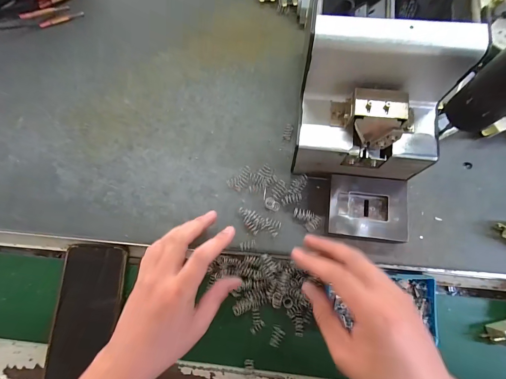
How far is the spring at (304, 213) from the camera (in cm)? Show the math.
Edges: (293, 212), (314, 216)
True size ~ 2.5 cm
Size in the image = sqrt((314 - 293)**2 + (216 - 212)**2) = 21 px
Focal length ~ 270 px
Distance from the camera = focal length * true size / size in the image = 270 * 2.5 / 21 = 32.1 cm
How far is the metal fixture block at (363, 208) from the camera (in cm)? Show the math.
Edges: (329, 208), (407, 208)
True size ~ 8.6 cm
Size in the image = 407 - 329 = 78 px
Distance from the camera = focal length * true size / size in the image = 270 * 8.6 / 78 = 29.8 cm
